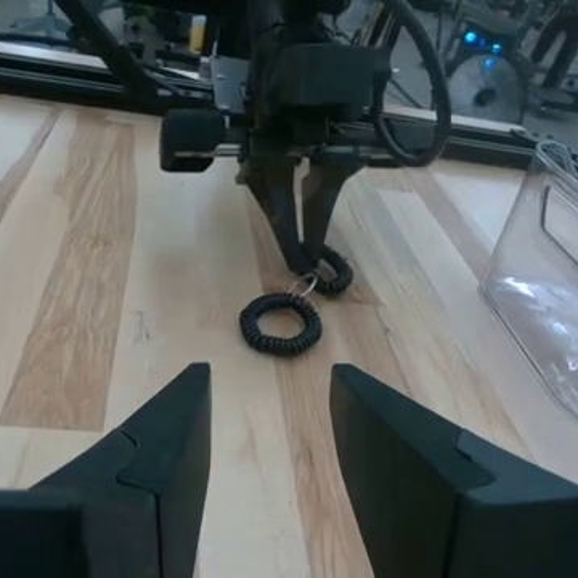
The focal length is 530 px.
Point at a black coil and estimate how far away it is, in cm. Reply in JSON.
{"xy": [278, 345], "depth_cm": 29.2}
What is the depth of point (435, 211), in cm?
48.1
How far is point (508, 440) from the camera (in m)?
0.27
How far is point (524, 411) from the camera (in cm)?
29.2
